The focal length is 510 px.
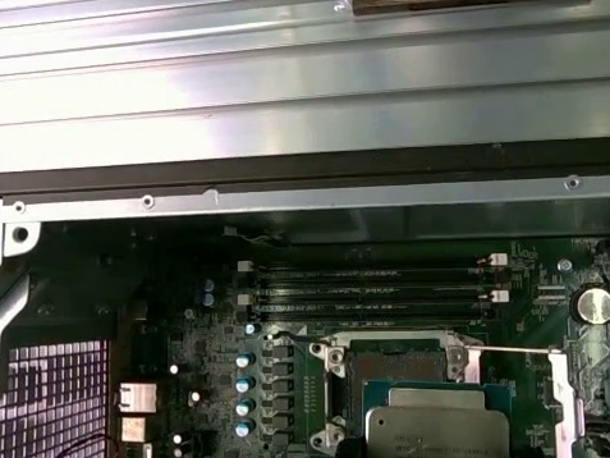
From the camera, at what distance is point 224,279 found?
1.051ft

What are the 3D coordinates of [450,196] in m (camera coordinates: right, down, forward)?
(0.045, -0.010, 0.156)

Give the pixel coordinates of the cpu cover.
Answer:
(563, 394)

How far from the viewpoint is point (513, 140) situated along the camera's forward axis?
0.315 metres

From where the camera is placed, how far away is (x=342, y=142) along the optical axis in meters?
0.339

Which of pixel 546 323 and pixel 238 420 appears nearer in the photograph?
pixel 546 323

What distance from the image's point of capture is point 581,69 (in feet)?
1.027

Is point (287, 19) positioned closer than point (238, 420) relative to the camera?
No

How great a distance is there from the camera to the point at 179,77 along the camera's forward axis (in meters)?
0.374

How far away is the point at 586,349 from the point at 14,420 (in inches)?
11.42

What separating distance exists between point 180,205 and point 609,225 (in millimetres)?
214

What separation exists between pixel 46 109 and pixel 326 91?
0.214 meters

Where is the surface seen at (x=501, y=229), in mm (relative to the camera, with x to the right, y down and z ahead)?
(106, 0, 269)

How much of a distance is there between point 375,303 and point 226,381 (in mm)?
104

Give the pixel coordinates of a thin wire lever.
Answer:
(516, 349)

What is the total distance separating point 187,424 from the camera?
31.4cm

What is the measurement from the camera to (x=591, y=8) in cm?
31.8

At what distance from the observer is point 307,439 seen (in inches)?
11.67
